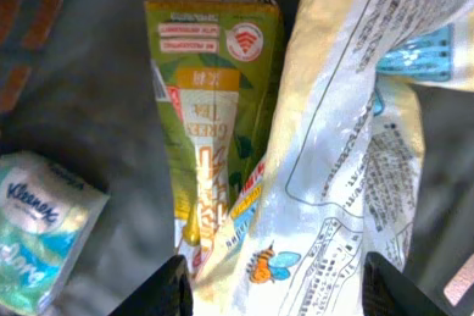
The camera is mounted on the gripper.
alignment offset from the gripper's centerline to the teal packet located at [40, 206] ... left by 11.4 cm; down by 4.2 cm
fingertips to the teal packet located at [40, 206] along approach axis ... 8.3 cm
